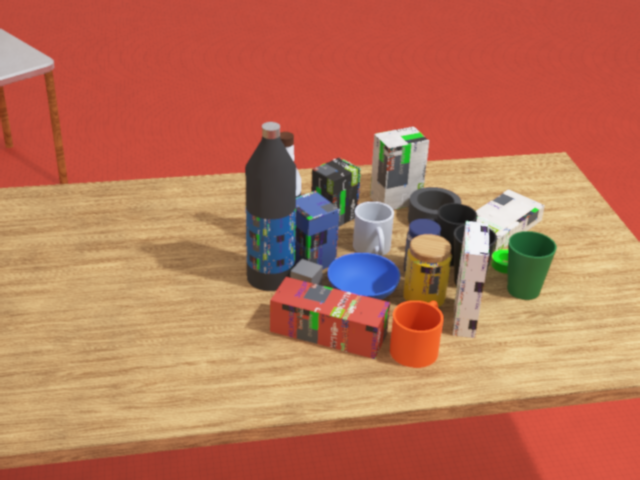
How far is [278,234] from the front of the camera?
1619 mm

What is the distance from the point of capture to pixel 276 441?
89.11 inches

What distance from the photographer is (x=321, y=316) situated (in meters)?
1.532

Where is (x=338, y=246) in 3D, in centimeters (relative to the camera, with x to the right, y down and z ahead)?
(3.6, 1.3, 181.1)

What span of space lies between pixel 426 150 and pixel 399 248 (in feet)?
0.710

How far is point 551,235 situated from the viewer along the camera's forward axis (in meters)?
1.868

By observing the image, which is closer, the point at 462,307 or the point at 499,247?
the point at 462,307

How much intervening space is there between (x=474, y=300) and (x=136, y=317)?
0.579m

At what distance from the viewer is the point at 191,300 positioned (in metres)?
1.656

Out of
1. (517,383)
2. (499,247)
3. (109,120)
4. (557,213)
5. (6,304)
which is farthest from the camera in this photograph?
(109,120)

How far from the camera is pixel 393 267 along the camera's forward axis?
170.0 cm

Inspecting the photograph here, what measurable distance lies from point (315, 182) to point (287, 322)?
1.216 feet

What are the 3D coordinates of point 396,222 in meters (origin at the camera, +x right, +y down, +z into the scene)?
(0.155, -0.035, 1.889)

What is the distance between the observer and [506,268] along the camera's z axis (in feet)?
5.734

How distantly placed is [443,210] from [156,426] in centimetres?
69.5

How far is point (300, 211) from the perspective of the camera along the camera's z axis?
168.0 centimetres

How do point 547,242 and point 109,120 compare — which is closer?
point 547,242
